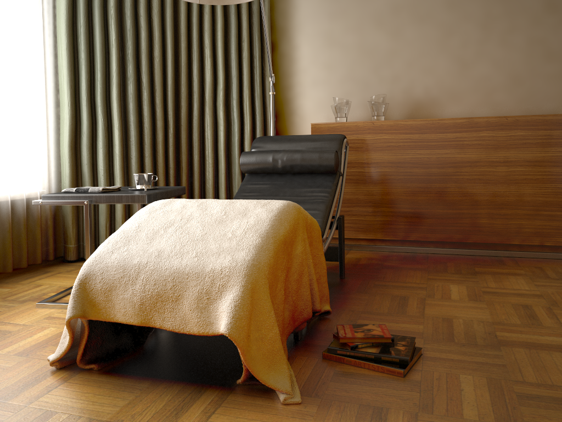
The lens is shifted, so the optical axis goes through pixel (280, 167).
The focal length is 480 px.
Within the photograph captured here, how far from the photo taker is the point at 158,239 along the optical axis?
1.61 metres

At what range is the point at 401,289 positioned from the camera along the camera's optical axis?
7.91 ft

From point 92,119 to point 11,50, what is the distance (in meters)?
0.62

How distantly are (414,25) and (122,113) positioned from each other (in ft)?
7.29

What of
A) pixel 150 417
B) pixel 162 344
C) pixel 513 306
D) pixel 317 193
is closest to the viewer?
pixel 150 417

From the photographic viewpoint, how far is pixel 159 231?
1658mm

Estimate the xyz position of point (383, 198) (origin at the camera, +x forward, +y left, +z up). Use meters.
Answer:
(3.31, -0.70, -0.21)

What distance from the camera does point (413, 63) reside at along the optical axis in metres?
3.65

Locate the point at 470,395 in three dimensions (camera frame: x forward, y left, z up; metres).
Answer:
(1.37, -0.53, -0.64)

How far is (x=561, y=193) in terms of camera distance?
2.98 meters

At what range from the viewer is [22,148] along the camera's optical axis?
2.85 meters

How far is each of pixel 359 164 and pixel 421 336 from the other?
66.2 inches

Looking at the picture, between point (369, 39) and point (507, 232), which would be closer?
point (507, 232)

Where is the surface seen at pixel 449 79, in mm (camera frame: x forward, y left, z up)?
(3574, -1240, 647)

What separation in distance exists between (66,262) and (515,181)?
2936mm

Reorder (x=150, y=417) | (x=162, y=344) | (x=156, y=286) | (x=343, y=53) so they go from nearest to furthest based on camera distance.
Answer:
(x=150, y=417), (x=156, y=286), (x=162, y=344), (x=343, y=53)

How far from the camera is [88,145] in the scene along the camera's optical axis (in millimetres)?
3156

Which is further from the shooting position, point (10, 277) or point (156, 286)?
point (10, 277)

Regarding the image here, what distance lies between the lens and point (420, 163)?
3.23 m

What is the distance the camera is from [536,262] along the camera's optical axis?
2.94 metres

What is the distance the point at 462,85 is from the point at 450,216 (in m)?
1.01

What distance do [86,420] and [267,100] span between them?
2778mm

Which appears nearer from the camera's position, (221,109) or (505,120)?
(505,120)
